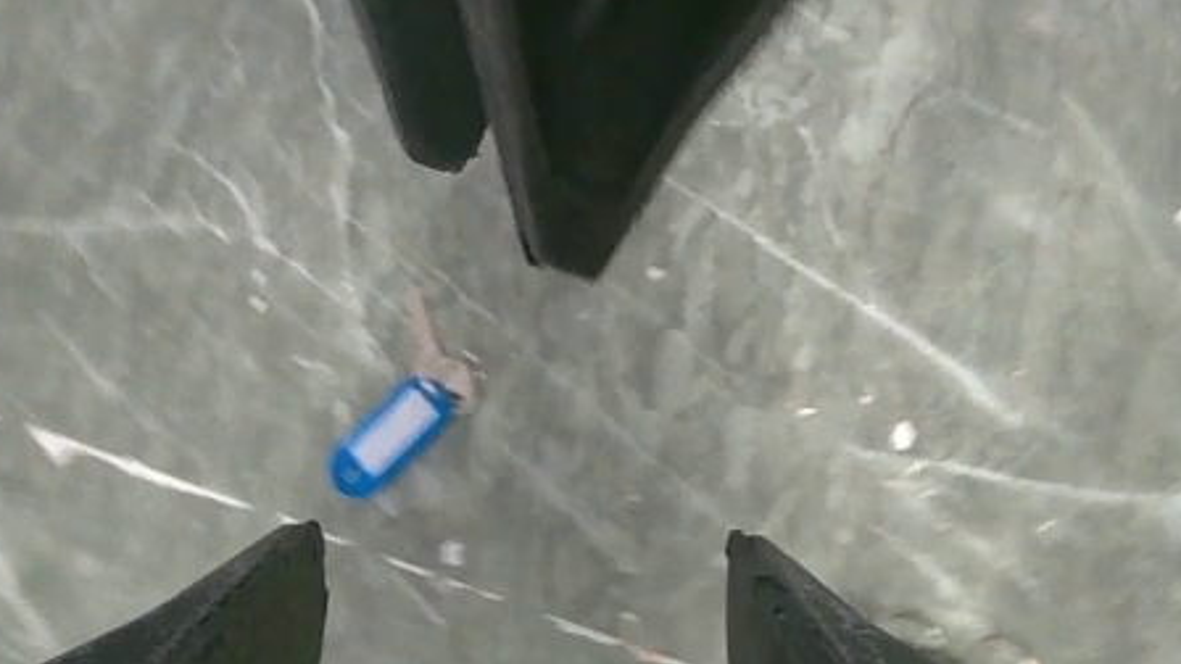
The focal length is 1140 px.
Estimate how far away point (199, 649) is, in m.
0.10
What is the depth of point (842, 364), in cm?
34.6
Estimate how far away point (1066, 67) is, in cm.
35.5
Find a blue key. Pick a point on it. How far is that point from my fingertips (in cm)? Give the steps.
Where the fingertips would meet: at (522, 554), depth ≈ 14.9 cm
Blue key: at (412, 415), depth ≈ 37.5 cm
Ahead = object depth − fingertip depth = 37.5 − 14.9 = 22.6 cm
Right of the fingertips ≈ -4.5 cm
Down from the fingertips ≈ -1.9 cm
Total distance = √(ahead² + right² + down²) = √(22.6² + (-4.5)² + (-1.9)²) = 23.1 cm
